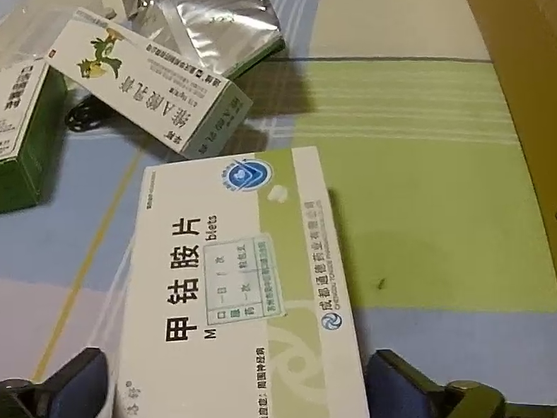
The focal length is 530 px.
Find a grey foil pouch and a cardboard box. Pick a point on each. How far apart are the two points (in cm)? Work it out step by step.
Grey foil pouch: at (194, 1), depth: about 27.5 cm
Cardboard box: at (240, 359), depth: about 13.4 cm
Difference in the image plane: about 16.2 cm
Depth difference = 27.5 - 13.4 = 14.1 cm
Straight-line distance = sqrt(difference in the image plane^2 + depth difference^2) = sqrt(16.2^2 + 14.1^2) = 21.5 cm
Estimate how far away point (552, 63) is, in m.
0.173
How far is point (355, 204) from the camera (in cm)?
22.1
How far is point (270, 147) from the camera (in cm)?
25.4
